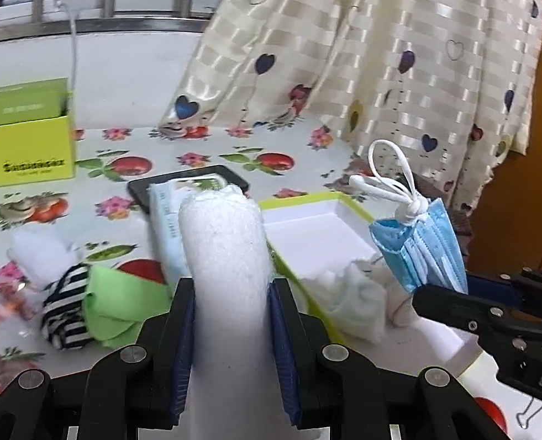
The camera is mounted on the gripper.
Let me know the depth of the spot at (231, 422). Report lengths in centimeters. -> 9.2 centimeters.
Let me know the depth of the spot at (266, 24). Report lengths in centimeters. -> 52.2 centimeters.
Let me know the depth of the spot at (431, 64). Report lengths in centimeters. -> 71.7 centimeters.
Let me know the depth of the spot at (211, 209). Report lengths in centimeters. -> 12.4 centimeters.
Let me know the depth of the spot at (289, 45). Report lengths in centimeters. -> 56.0 centimeters.
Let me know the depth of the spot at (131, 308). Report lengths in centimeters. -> 26.7 centimeters.
